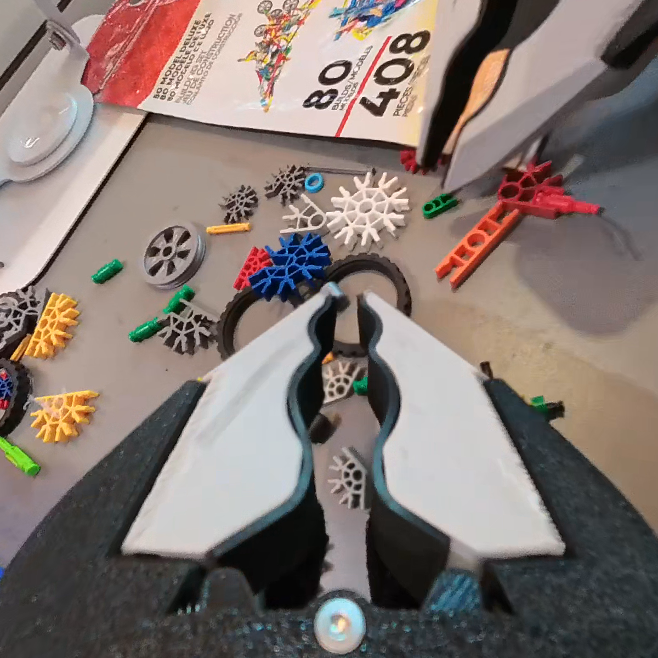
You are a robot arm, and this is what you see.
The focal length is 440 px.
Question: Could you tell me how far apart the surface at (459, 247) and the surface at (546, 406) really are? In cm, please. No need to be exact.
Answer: The segment joining the surface at (459, 247) and the surface at (546, 406) has a length of 7 centimetres.

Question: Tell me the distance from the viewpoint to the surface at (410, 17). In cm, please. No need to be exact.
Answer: From the lens, the surface at (410, 17) is about 22 centimetres away.

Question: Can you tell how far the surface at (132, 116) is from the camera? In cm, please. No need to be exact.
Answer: The range from the camera to the surface at (132, 116) is 30 centimetres.

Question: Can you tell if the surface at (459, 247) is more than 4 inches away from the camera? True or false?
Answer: true

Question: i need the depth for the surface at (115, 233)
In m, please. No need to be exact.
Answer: The distance from the camera to the surface at (115, 233) is 0.27 metres.

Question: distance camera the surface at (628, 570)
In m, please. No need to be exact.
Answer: The estimated depth of the surface at (628, 570) from the camera is 0.06 metres.

